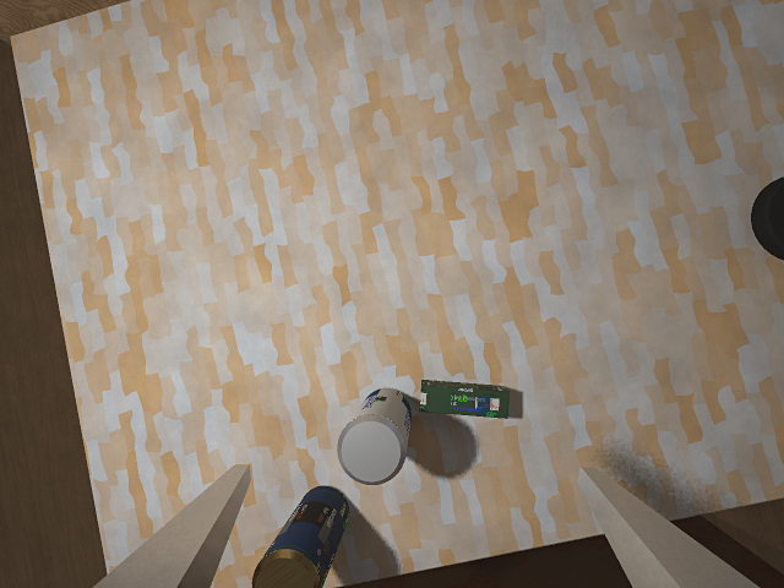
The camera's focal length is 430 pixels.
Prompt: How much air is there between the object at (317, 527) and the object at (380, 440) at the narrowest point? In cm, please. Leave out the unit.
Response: 6.9

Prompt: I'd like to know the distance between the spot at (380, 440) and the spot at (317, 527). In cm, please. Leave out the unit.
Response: 11.6

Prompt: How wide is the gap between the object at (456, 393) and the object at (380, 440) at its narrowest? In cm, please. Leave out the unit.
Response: 1.0

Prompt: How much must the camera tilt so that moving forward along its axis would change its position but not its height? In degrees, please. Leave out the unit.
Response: 85

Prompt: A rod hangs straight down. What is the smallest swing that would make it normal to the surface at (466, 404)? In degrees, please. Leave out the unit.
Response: 0

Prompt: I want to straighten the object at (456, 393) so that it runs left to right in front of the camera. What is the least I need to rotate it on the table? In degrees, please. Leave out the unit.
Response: 4

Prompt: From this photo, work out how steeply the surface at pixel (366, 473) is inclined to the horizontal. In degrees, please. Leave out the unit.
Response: 1

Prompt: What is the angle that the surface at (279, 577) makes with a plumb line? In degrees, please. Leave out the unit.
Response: 90

